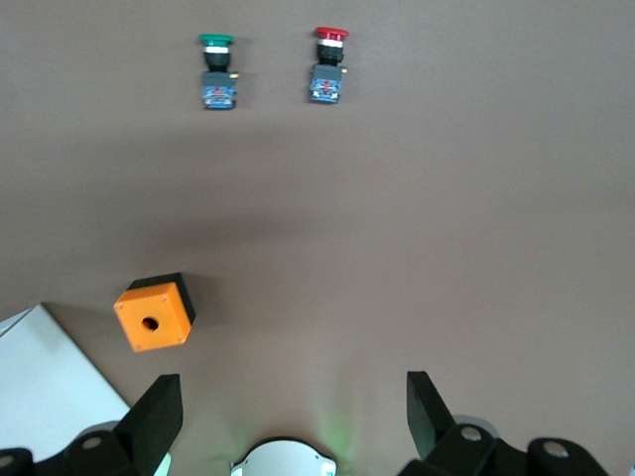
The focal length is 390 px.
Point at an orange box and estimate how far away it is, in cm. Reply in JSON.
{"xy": [155, 312], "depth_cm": 49.8}
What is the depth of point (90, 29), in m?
0.43
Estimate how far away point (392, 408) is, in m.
0.66
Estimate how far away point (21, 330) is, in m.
0.50
